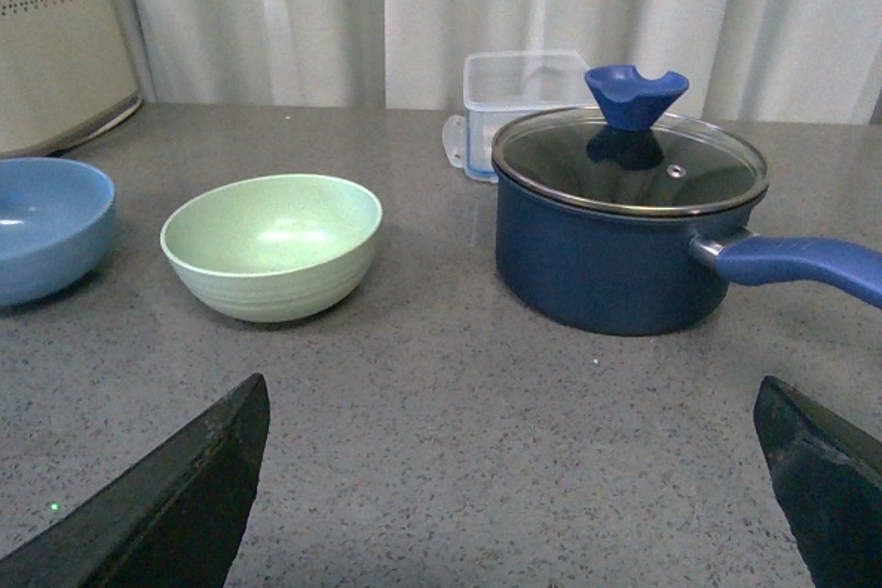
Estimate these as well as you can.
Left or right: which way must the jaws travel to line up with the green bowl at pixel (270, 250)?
left

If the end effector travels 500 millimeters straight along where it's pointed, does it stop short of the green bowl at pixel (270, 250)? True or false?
false

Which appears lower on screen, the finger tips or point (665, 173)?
the finger tips

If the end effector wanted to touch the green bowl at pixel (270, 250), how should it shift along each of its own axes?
138 millimeters left; 137 millimeters down; 293 millimeters forward

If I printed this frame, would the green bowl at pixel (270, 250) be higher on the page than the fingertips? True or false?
true

